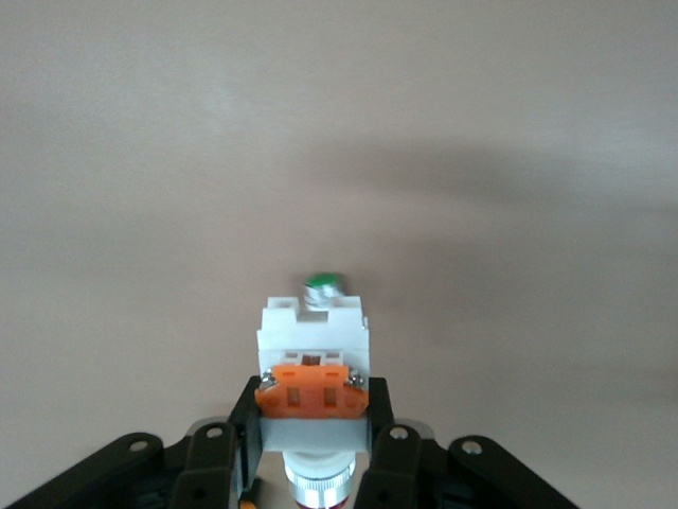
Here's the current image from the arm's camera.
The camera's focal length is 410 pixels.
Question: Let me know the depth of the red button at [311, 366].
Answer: Maybe 13.6 cm.

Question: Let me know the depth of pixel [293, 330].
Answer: Maybe 14.5 cm.

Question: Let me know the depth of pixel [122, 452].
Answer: Maybe 10.5 cm.

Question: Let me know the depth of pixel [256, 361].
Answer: Maybe 35.4 cm.

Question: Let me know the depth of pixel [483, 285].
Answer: Maybe 33.3 cm.

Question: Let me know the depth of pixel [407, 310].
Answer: Maybe 34.0 cm.

